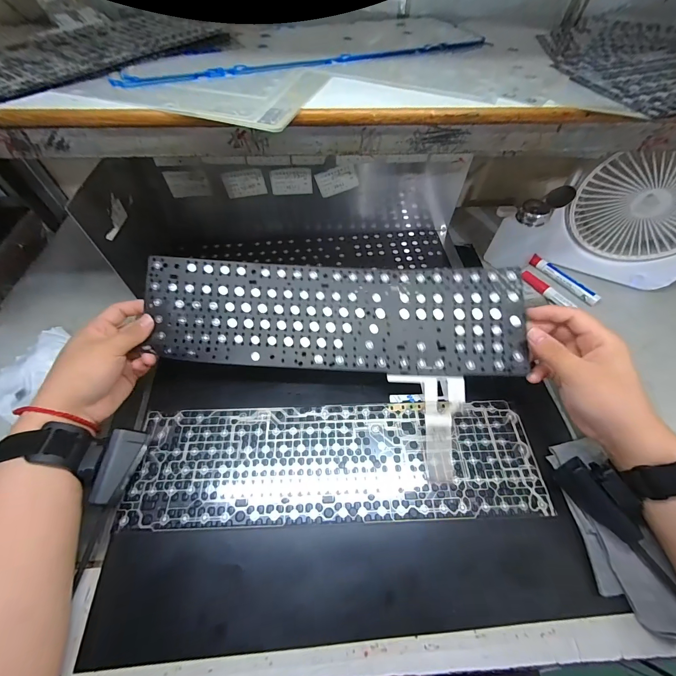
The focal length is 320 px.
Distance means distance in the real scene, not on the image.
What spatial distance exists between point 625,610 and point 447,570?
150 millimetres

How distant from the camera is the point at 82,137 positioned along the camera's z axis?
0.865 feet

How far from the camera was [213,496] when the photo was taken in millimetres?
317

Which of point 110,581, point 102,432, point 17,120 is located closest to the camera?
point 17,120

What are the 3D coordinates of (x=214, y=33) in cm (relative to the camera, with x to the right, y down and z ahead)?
(-13.4, -33.2, 34.5)

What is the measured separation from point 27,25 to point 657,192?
2.627 ft

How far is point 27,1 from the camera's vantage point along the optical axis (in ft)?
1.172

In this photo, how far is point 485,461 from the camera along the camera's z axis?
1.112 ft

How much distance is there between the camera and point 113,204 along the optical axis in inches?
14.96

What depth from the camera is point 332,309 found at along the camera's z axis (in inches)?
14.62

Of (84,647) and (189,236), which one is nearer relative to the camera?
(84,647)

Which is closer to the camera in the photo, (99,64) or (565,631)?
(565,631)

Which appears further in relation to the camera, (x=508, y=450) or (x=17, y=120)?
(x=508, y=450)

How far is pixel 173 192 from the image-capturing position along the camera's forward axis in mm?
476

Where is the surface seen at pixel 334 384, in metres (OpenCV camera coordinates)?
(-0.005, 0.057, 0.390)

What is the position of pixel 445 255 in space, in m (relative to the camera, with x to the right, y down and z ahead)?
(0.179, -0.137, 0.525)

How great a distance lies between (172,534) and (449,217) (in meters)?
0.584

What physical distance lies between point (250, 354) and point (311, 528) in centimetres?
18.7

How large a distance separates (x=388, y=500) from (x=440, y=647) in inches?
4.37

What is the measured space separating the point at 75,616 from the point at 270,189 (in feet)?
1.700

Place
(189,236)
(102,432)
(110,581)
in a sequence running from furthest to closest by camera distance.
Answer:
(189,236), (102,432), (110,581)

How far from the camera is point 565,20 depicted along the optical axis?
42.9 cm

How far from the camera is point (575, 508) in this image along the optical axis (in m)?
0.309
